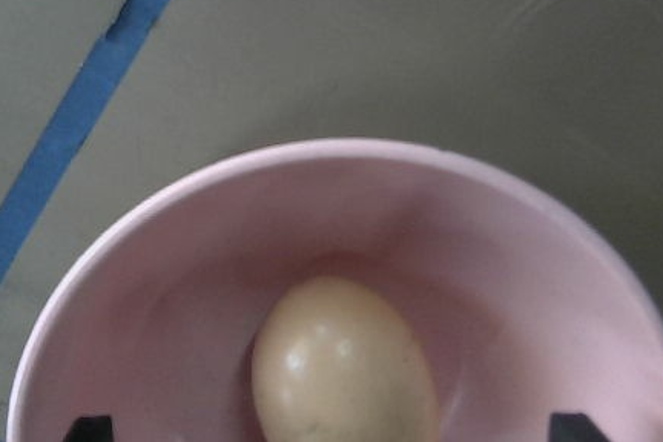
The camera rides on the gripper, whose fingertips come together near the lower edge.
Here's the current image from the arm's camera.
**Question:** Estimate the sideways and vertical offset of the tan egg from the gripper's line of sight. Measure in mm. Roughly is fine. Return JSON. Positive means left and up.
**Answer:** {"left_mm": -5, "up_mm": 8}

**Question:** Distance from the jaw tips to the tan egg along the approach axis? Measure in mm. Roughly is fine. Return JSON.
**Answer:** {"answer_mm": 6}

